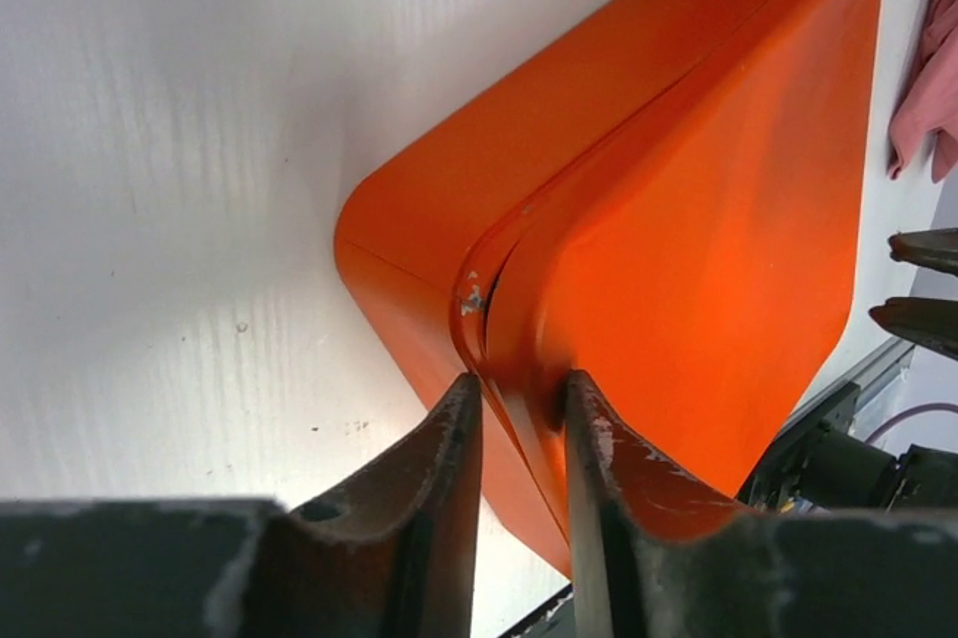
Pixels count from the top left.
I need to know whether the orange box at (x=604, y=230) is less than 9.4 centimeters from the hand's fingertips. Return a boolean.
true
